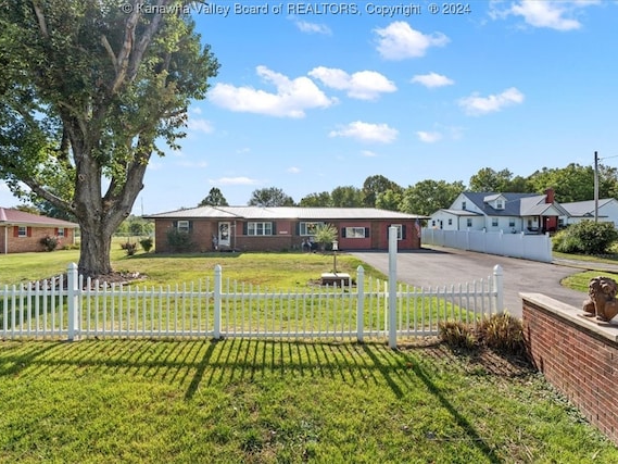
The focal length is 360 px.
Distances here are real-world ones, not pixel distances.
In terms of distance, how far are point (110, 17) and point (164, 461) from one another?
12.7m

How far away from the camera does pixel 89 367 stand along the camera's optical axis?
4.80m

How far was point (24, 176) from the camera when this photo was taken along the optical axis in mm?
11108

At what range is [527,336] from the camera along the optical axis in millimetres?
5353

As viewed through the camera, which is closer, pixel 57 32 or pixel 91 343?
pixel 91 343

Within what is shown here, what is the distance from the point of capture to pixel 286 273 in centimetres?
1469

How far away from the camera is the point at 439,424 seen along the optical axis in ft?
12.4

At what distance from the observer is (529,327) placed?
5330 millimetres

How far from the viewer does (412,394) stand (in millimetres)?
4261

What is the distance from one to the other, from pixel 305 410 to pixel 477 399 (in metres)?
2.03

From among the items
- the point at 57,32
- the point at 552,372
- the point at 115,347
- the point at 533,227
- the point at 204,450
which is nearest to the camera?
the point at 204,450

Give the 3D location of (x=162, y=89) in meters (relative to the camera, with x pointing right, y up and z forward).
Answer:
(-4.63, 4.48, 11.09)

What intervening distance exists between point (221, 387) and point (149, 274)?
36.9 ft

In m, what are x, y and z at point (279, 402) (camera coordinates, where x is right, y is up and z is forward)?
(-0.34, -1.94, 4.04)

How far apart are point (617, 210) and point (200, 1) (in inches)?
1973

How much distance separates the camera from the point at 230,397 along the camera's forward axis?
13.6ft

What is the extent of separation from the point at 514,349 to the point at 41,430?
6076 millimetres

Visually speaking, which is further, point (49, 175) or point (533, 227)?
point (533, 227)

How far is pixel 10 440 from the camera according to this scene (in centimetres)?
337

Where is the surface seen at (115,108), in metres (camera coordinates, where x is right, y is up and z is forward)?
(-6.11, 3.90, 11.04)

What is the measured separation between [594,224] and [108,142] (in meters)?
25.3

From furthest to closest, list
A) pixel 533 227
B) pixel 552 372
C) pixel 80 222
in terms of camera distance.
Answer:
1. pixel 533 227
2. pixel 80 222
3. pixel 552 372

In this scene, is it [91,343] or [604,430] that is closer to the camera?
[604,430]
